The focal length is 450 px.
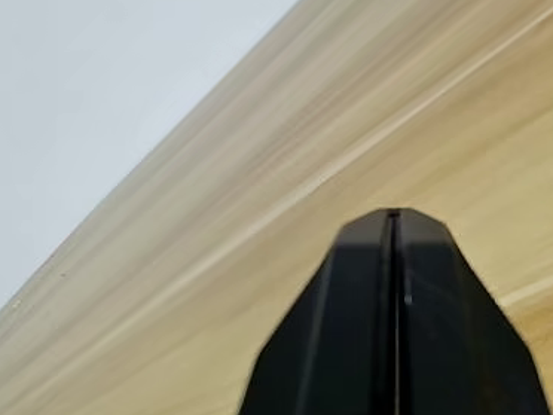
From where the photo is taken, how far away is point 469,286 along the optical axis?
0.066 m

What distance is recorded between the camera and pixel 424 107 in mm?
207

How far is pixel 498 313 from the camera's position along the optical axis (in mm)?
64

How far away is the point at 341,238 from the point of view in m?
0.078
